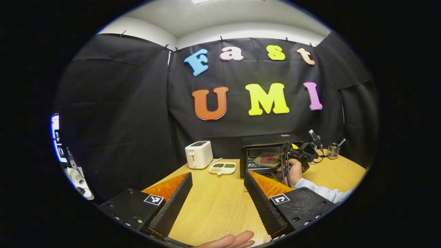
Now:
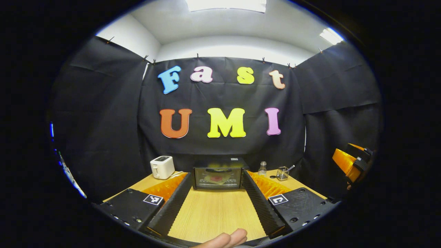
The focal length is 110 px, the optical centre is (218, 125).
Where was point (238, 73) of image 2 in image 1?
[267, 50]
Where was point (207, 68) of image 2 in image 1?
[235, 47]
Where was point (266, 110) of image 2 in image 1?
[304, 84]
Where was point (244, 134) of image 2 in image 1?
[287, 110]
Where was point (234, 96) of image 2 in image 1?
[269, 72]
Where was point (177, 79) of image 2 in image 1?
[205, 60]
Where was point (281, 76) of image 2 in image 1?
[308, 53]
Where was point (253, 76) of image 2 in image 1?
[283, 53]
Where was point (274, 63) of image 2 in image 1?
[298, 42]
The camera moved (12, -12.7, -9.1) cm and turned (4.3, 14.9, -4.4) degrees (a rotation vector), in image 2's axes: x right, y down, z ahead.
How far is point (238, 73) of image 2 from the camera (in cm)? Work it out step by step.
Same point in image 1: (267, 50)
Lens distortion: too large to triangulate
Depth ~ 103.3 cm
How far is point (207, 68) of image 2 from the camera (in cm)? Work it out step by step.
Same point in image 1: (235, 47)
Lens distortion: too large to triangulate
Depth ~ 101.8 cm
